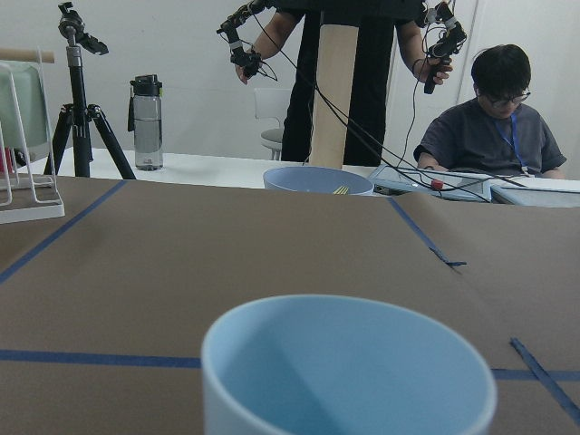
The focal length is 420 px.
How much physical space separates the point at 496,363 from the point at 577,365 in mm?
60

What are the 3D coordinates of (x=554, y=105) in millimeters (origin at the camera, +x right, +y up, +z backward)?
(1534, 666, -2443)

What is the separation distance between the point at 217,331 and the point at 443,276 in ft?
1.045

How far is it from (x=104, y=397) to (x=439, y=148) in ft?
5.212

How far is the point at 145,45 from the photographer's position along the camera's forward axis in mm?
2239

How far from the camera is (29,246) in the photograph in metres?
0.400

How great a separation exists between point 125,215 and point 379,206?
342mm

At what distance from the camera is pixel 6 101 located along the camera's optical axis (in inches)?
17.44

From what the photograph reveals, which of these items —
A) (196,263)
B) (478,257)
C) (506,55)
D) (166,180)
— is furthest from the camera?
(506,55)

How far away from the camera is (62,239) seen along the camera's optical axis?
420 mm

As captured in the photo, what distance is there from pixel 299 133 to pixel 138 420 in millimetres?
1200

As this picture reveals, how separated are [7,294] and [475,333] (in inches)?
14.23

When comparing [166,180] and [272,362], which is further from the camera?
[166,180]

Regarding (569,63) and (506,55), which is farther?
(569,63)

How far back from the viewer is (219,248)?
431mm

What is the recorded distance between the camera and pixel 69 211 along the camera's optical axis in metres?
0.494

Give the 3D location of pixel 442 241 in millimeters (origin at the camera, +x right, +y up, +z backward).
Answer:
(180, -25, -498)

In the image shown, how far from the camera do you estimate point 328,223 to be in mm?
523

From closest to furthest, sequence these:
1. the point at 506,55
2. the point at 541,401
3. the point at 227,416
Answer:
the point at 227,416 → the point at 541,401 → the point at 506,55

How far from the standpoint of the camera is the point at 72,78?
0.716 m

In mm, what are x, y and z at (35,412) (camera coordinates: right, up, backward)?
(-135, -103, -223)

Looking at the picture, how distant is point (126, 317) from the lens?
307mm

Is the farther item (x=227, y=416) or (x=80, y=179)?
(x=80, y=179)
